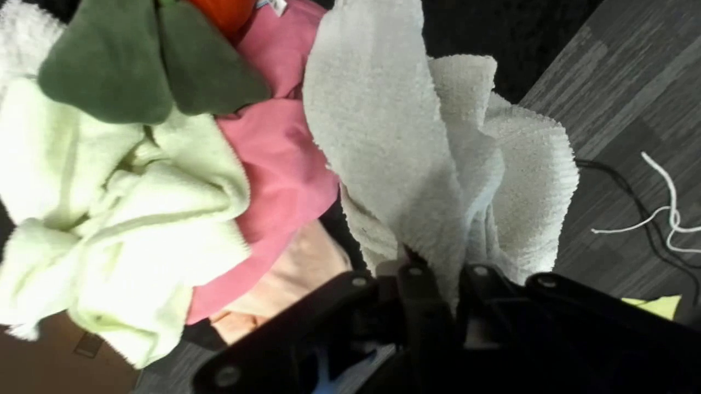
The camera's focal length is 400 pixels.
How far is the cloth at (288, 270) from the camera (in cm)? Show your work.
Actual size ≈ 13.9 cm
Edges: (210, 320), (335, 242)
Size in the image = √((335 − 210)² + (320 − 242)²) = 147 px
Distance from the camera = focal length × actual size / size in the image = 400 × 13.9 / 147 = 37.8 cm
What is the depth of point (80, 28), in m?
0.207
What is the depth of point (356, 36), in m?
0.160
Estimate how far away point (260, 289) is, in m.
0.342
